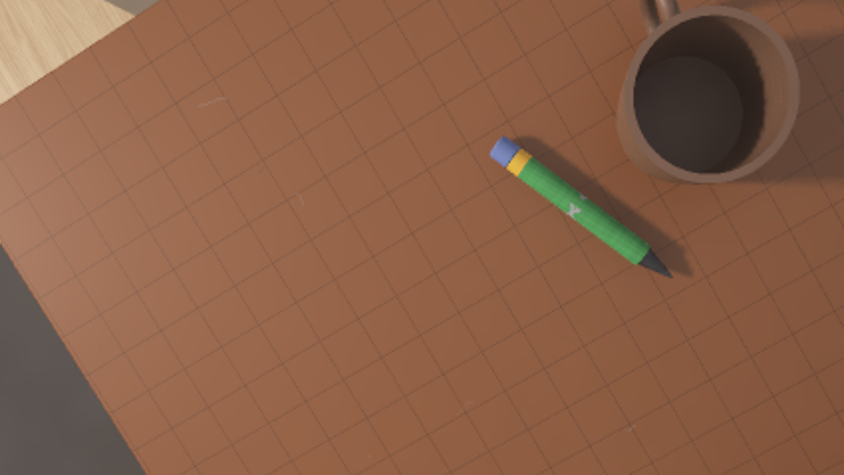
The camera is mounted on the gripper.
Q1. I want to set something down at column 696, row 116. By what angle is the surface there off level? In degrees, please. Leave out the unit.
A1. 0

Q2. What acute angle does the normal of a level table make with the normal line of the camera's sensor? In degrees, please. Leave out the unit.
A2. 9

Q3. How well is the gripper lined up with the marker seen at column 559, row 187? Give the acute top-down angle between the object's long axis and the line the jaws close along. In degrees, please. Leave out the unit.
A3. 36

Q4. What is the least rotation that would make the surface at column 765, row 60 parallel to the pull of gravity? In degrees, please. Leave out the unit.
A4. 2

